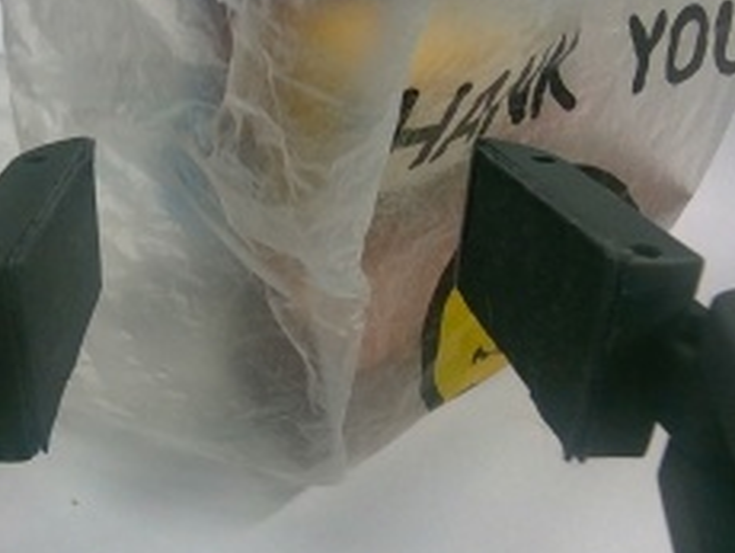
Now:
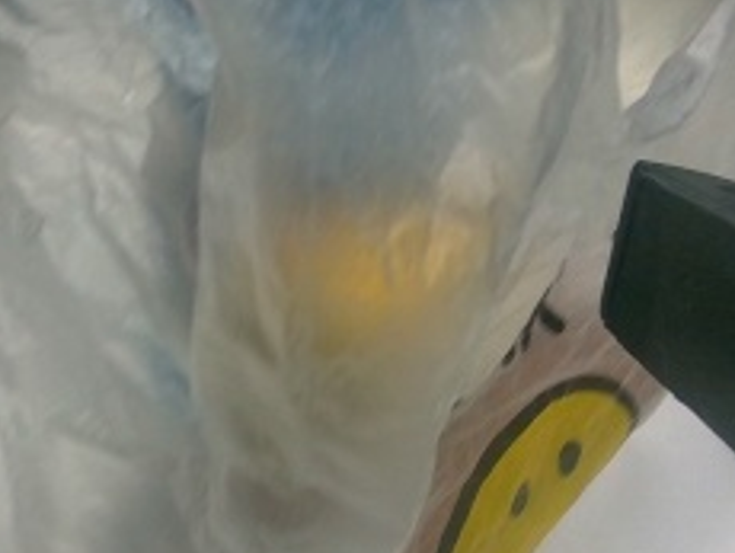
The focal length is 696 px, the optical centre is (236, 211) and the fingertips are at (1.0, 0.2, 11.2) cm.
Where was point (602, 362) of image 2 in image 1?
[608, 160]
